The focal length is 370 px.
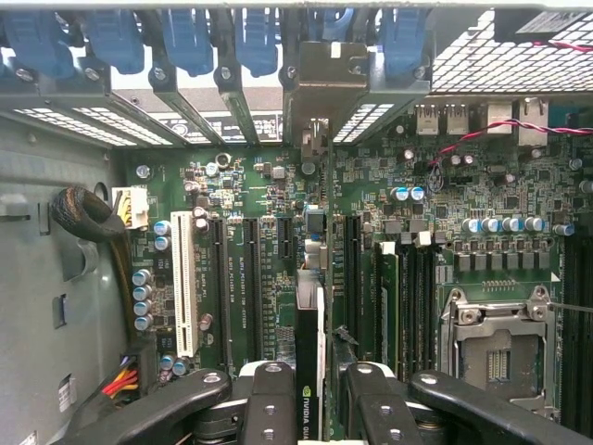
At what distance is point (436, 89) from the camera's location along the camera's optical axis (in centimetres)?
18.3

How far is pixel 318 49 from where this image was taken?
0.11 metres

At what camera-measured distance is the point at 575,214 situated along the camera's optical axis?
0.762ft

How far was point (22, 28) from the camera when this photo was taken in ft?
0.31

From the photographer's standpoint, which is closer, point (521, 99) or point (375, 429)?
point (375, 429)

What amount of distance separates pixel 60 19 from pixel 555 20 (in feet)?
0.43

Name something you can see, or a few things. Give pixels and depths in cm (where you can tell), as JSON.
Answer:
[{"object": "gpu", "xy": [309, 344]}, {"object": "CPU socket", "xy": [496, 344], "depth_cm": 23.3}, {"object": "green motherboard", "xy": [241, 177], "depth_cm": 22.3}, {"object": "blue clips", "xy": [184, 38], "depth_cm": 9.8}]

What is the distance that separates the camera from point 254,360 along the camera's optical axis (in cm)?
22.7

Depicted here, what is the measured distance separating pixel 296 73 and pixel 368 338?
17.2 cm

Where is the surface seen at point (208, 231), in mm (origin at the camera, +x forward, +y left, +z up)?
(220, 52, -3)

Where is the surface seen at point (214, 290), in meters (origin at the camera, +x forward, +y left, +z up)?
(0.225, 0.050, -0.039)

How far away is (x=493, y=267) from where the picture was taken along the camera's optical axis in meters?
0.23

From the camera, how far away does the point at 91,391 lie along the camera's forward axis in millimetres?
188

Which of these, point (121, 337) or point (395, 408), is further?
point (121, 337)

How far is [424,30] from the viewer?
10.1 cm

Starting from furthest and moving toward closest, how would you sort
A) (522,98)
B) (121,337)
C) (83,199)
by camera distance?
(121,337)
(522,98)
(83,199)

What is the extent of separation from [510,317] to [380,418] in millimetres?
192

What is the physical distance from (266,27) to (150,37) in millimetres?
35
